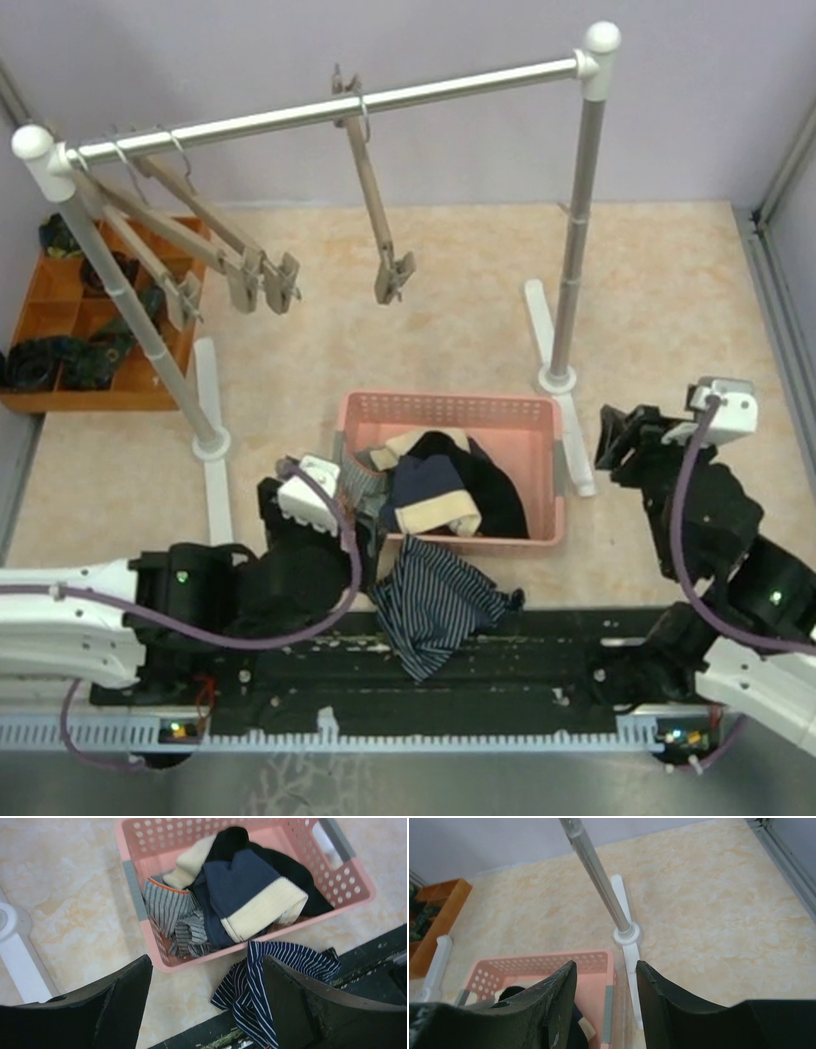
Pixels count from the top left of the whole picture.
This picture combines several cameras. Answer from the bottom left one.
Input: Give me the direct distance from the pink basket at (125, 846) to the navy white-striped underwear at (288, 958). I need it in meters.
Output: Looks like 0.243 meters.
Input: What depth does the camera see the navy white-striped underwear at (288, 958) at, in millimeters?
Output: It's about 260 millimeters away.
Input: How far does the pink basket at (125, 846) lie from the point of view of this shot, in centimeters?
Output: About 25.1 centimeters.
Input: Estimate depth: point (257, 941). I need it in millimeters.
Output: About 234 millimeters.
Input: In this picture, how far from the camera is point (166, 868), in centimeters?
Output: Somewhere near 33.7 centimeters.
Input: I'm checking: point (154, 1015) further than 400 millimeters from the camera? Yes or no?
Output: No
